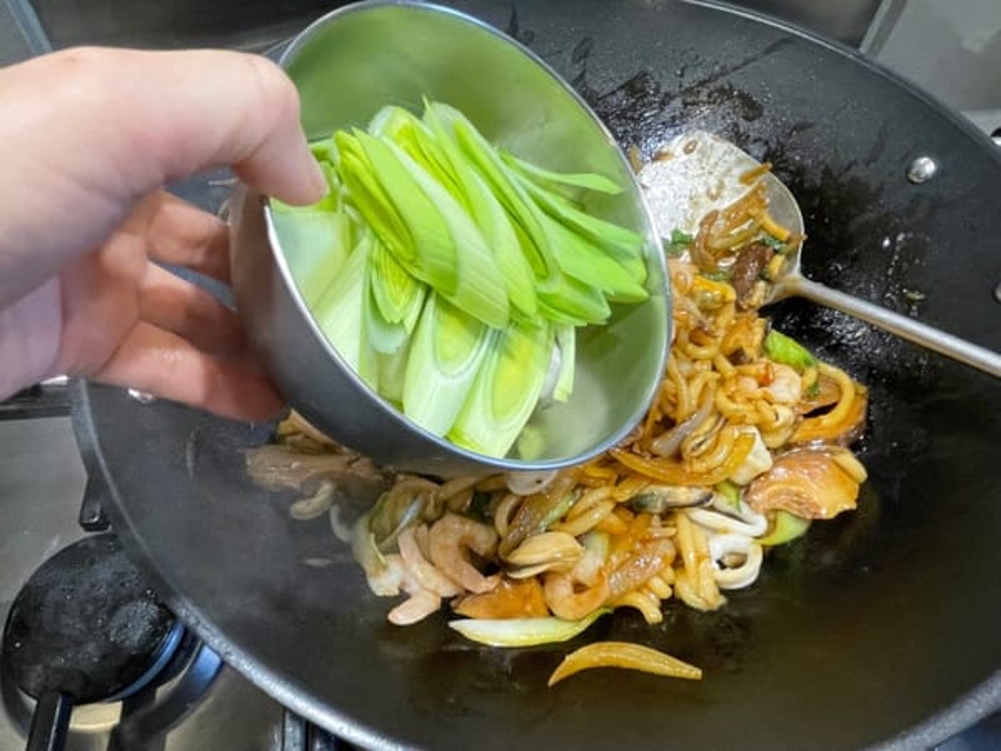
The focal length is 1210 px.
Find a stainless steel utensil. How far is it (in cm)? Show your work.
Location: (731, 161)
Edge pixels: (661, 161), (998, 374)
Size in pixels = √((998 - 661)² + (374 - 161)²) = 399 px
Real size ≈ 21.6 cm
Distance = focal length × real size / size in pixels = 1210 × 21.6 / 399 = 65.5 cm
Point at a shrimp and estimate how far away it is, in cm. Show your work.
Location: (456, 548)
Edge pixels: (442, 516), (487, 591)
Size in pixels = √((487 - 442)² + (591 - 516)²) = 87 px
Real size ≈ 4.1 cm
Distance = focal length × real size / size in pixels = 1210 × 4.1 / 87 = 57.0 cm
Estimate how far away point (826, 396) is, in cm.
62.0
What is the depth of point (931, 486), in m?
0.57
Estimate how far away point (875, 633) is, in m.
0.52
